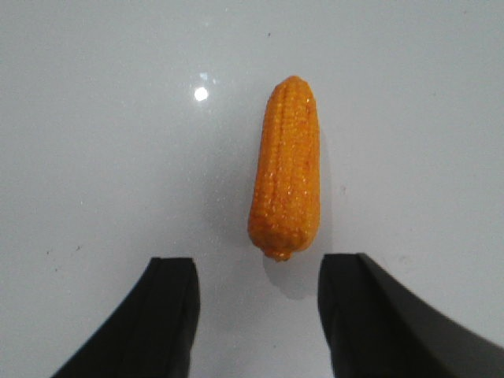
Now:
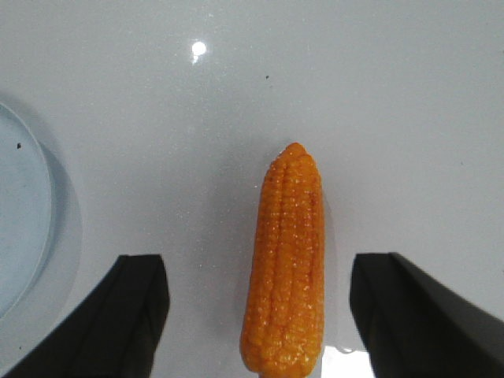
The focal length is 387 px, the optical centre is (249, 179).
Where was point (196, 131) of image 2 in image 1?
[209, 76]
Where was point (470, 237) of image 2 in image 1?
[445, 152]
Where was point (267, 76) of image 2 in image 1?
[269, 33]
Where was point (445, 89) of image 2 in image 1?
[418, 39]
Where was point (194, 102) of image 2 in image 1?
[207, 54]
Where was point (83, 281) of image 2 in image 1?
[109, 196]
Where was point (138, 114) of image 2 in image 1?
[160, 64]
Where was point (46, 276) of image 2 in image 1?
[75, 193]
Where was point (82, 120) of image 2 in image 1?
[112, 69]
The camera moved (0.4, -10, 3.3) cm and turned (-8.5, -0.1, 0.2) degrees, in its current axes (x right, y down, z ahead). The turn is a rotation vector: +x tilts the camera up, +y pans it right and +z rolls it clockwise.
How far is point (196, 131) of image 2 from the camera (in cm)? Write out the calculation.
Same point in image 1: (209, 76)
Lens distortion: small
Without the rotation = (209, 76) rotated by (8.5, 0.1, -0.2) degrees = (207, 12)
Parallax in y = 12 - 131 = -119 px
Pixels from centre = 12 - 179 = -167 px
Depth = (focal length * move down - pixels from centre * move ahead) / parallax = (387 * (-10) - (-167) * 3.3) / (-119) = (-3870 - (-551.1)) / (-119) = -3318.9 / (-119) = 27.9 cm
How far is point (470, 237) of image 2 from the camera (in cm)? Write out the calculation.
Same point in image 1: (445, 152)
Lens distortion: small
Without the rotation = (445, 152) rotated by (8.5, 0.1, -0.2) degrees = (450, 93)
Parallax in y = 93 - 237 = -144 px
Pixels from centre = 93 - 179 = -86 px
Depth = (focal length * move down - pixels from centre * move ahead) / parallax = (387 * (-10) - (-86) * 3.3) / (-144) = (-3870 - (-283.8)) / (-144) = -3586.2 / (-144) = 24.9 cm
